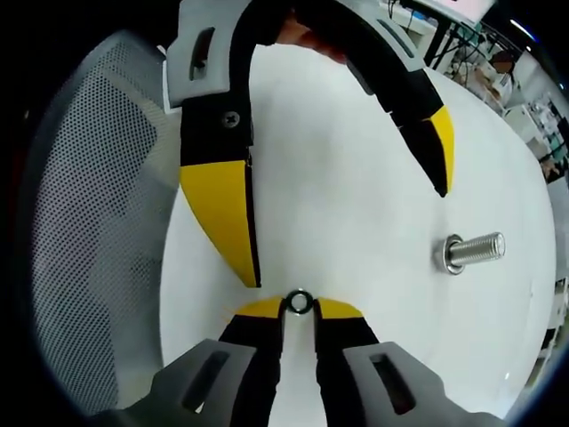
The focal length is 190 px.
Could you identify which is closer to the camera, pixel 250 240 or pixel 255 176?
pixel 250 240

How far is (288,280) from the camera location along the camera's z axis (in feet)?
0.41

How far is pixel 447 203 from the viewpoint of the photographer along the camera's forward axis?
0.457ft

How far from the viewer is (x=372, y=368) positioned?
0.04 m

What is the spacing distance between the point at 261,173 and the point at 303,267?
79mm

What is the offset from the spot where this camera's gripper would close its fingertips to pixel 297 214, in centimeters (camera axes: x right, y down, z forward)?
(0.0, -6.3, 1.1)

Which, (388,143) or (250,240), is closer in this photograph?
(250,240)

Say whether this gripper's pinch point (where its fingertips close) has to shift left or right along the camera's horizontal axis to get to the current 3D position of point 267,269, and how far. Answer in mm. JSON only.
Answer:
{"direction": "left", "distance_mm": 21}

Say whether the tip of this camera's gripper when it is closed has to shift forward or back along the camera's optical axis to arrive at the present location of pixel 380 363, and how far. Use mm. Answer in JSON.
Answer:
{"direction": "back", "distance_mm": 80}

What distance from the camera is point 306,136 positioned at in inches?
6.16

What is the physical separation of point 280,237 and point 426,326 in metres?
0.15

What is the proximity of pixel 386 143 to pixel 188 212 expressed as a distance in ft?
0.62

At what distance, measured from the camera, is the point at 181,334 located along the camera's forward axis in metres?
0.11

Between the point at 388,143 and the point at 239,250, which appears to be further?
the point at 388,143

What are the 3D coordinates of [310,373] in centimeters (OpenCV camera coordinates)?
(1.4, 11.6, 10.4)

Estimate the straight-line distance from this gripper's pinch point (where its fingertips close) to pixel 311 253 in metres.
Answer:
0.04

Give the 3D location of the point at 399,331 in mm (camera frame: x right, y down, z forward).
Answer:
(85, 90, 111)

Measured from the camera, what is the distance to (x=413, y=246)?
129mm

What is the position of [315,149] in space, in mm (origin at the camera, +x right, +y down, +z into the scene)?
(20, -57, 152)

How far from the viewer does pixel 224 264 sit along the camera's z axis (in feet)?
0.42

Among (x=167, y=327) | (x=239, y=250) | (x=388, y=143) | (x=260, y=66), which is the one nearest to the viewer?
(x=239, y=250)

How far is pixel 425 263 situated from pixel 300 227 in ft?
0.36

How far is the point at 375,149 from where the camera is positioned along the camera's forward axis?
0.503ft

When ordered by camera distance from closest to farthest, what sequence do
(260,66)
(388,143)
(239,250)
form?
(239,250), (388,143), (260,66)

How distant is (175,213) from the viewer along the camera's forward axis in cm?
13.8

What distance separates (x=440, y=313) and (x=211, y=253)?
0.662ft

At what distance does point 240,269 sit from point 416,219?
14.4 cm
